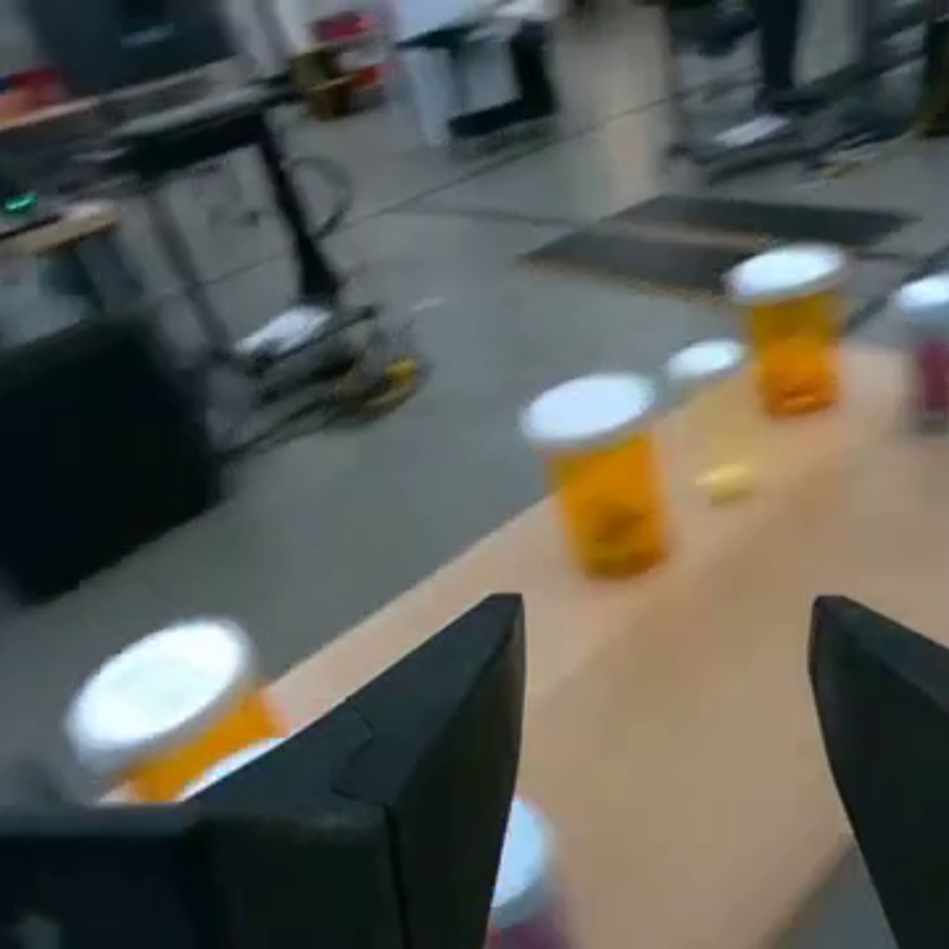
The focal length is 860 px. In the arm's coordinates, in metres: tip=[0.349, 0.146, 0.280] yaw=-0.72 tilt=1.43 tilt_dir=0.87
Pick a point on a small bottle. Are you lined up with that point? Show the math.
Small bottle: at (710, 380)
Spot straight below the gripper: below the image
Gap right in the image ~ 0.026 m
Gap up in the image ~ 0.216 m
Image right, in the arm's axes = (cos(yaw), sin(yaw)) = (cos(-0.72), sin(-0.72)) = (0.752, -0.659)
Image up, in the arm's axes = (-sin(yaw), cos(yaw)) = (0.659, 0.752)
Move = gap right * image right + gap up * image up = 0.026 * (0.752, -0.659) + 0.216 * (0.659, 0.752) = (0.162, 0.145) m
New position = tip + move = (0.349, 0.146) + (0.162, 0.145) = (0.511, 0.291) m
Distance to move = sqrt(0.162**2 + 0.145**2) = 0.217 m
Lined up (within 0.02 m)? 0.217 >= 0.02, so no
